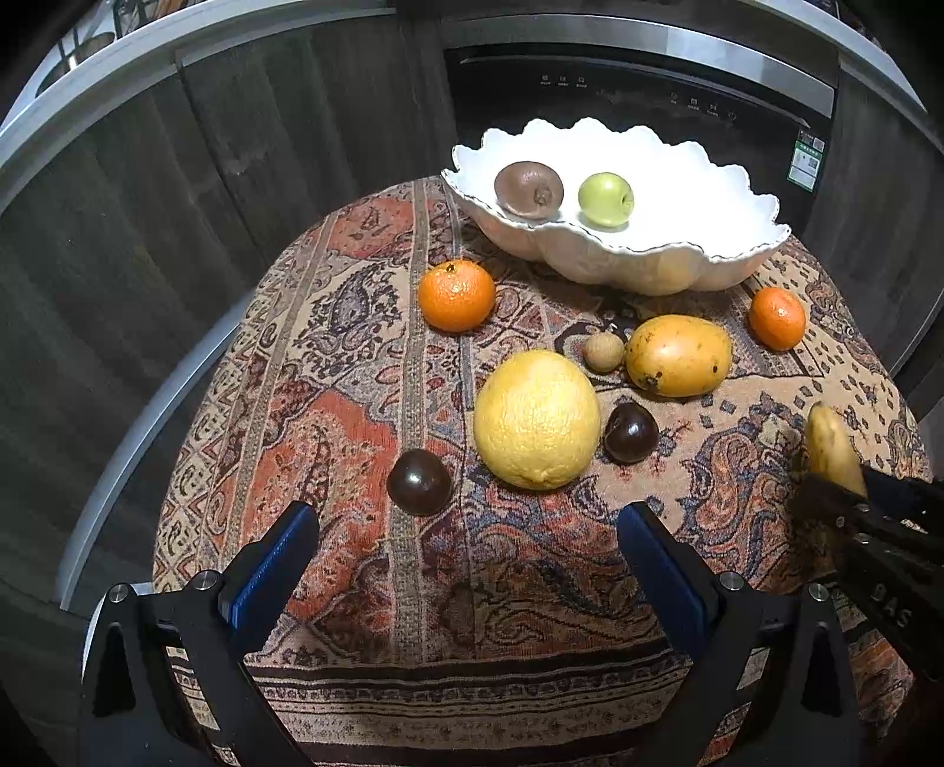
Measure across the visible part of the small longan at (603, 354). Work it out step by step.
Actual size: about 2.4 cm
Edges: (599, 331), (608, 374)
Size in pixels = sqrt((608 - 599)^2 + (374 - 331)^2) = 44 px
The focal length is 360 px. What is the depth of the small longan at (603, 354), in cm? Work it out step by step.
Depth = focal length * actual size / size in pixels = 360 * 2.4 / 44 = 19.6 cm
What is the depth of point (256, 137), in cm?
29.1
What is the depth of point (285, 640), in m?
0.129
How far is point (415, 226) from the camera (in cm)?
31.7
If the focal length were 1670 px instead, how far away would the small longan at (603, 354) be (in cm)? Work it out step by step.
Depth = focal length * actual size / size in pixels = 1670 * 2.4 / 44 = 91.1 cm
